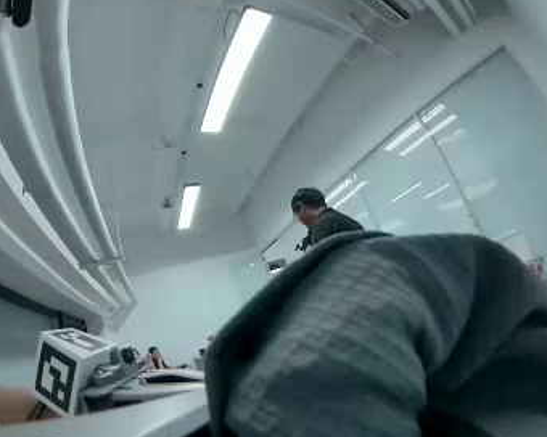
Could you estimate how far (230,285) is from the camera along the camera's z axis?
190.70 inches

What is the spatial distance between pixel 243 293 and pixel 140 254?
216.7 cm

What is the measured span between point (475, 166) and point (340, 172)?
1.734 m

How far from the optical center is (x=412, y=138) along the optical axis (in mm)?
2350

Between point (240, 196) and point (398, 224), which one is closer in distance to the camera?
point (398, 224)

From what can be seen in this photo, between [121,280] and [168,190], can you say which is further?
[168,190]

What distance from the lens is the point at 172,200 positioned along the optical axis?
3.713 meters

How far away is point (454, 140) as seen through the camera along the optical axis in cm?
196.2

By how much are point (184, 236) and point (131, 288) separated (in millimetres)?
1868

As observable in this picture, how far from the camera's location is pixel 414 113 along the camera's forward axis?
2.282m

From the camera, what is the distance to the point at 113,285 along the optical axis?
2.859 metres

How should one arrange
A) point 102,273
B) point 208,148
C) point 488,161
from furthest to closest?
point 208,148 → point 102,273 → point 488,161

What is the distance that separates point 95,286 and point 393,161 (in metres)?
3.797

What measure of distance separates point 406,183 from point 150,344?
463.9 cm

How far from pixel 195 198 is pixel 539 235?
12.801 ft

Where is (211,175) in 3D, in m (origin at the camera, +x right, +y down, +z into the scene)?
(-1.023, -0.711, 4.062)

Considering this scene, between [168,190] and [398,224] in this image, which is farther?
[168,190]

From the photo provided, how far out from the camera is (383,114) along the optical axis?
2.604 meters

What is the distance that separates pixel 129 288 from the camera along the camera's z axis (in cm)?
315.8

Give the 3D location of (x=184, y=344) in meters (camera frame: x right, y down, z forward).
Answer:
(-1.675, 2.195, 3.926)

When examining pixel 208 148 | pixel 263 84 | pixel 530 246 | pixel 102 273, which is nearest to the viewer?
pixel 530 246

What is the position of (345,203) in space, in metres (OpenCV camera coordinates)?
(0.980, -0.228, 3.267)

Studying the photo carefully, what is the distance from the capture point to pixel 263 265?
17.467ft
